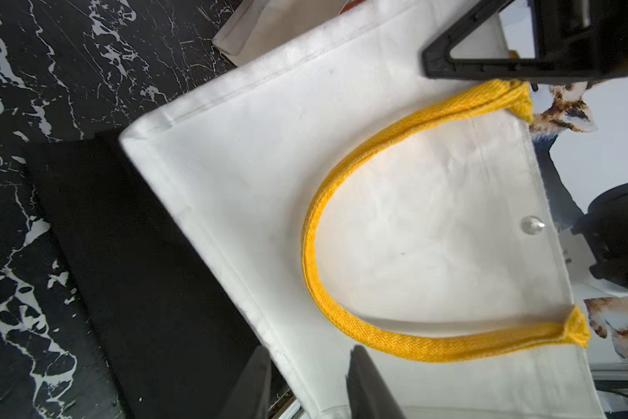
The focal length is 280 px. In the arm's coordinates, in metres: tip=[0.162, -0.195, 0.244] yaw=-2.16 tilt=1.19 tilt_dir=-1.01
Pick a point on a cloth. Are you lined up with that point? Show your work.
Cloth: at (430, 263)
Where the gripper would land if lowered vertically: (119, 374)
Offset right in the picture ≈ 0.118 m
Offset up in the picture ≈ 0.061 m
Picture right, in the arm's axes = (cos(yaw), sin(yaw)) = (cos(-2.16), sin(-2.16)) = (-0.556, -0.831)
Picture up, in the arm's axes = (-sin(yaw), cos(yaw)) = (0.831, -0.556)
Move = offset right × picture right + offset up × picture up = 0.118 × (-0.556, -0.831) + 0.061 × (0.831, -0.556) = (-0.015, -0.132) m
Target = tip + move = (0.162, -0.195) + (-0.015, -0.132) = (0.147, -0.327) m
Length of the move = √((-0.015)² + (-0.132)²) = 0.133 m
Lined up (within 0.02 m)? 0.133 ≥ 0.02, so no
